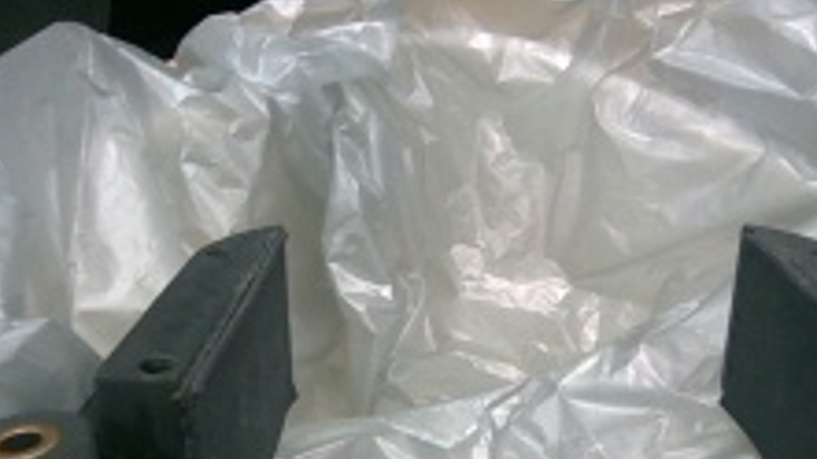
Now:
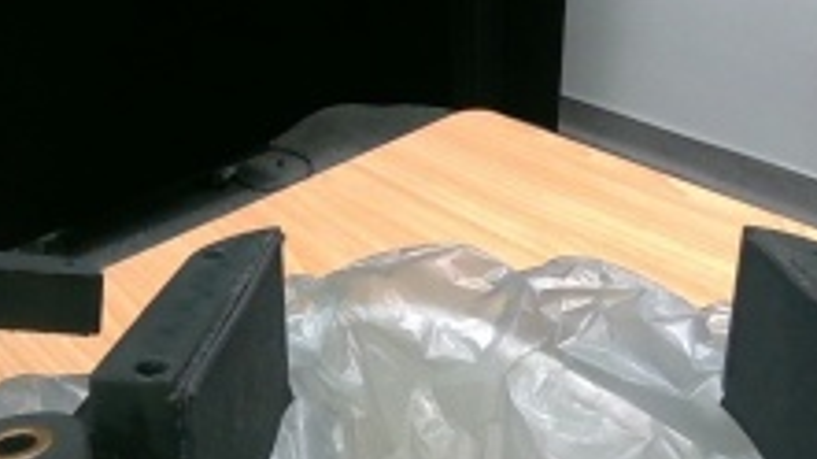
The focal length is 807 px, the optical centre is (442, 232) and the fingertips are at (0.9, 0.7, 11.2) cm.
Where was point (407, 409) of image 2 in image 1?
[475, 141]
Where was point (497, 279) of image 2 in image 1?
out of view
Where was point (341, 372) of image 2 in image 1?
[408, 94]
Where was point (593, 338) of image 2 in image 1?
[694, 46]
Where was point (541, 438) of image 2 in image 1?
[631, 160]
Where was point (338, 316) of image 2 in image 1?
[400, 33]
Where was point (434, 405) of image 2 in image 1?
[504, 136]
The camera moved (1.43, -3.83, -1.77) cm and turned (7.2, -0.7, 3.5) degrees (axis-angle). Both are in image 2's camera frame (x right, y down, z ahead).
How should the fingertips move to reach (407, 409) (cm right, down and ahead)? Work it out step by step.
In image 1: (475, 141)
Lens distortion: small
Without the rotation = (475, 141) rotated by (-7.2, 0.7, -3.5) degrees = (482, 241)
Shift in y = 241 − 409 = -168 px
Pixels from centre = 241 − 232 = 9 px
Depth = (focal length × move down − pixels from centre × move ahead) ÷ shift = (807 × (-3.83) − 9 × (-1.77)) ÷ (-168) = (-3090.81 − (-15.93)) ÷ (-168) = -3074.88 ÷ (-168) = 18.3 cm
Right of the camera = (x − centre x) × depth ÷ focal length = (407 − 442) × 18.3 ÷ 807 = -0.8 cm
Down from the camera = (y − centre y) × depth ÷ focal length = (409 − 232) × 18.3 ÷ 807 = 4.0 cm
Offset = (right, down, depth) − fingertips = (-0.8, 4.0, 18.3) − (0.9, 0.7, 11.2) = (-1.7, 3.3, 7.1) cm
Between the fingers? no
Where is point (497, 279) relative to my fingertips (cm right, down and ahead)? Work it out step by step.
In image 1: out of view, so can't triangulate
Depth by eye ≈ 17.4 cm
Right of the camera = (x − centre x) × depth ÷ focal length = (497 − 442) × 17.4 ÷ 807 = 1.2 cm
Down from the camera = (y − centre y) × depth ÷ focal length = (279 − 232) × 17.4 ÷ 807 = 1.0 cm
Offset = (right, down, depth) − fingertips = (1.2, 1.0, 17.4) − (0.9, 0.7, 11.2) = (0.3, 0.3, 6.2) cm
Between the fingers? no
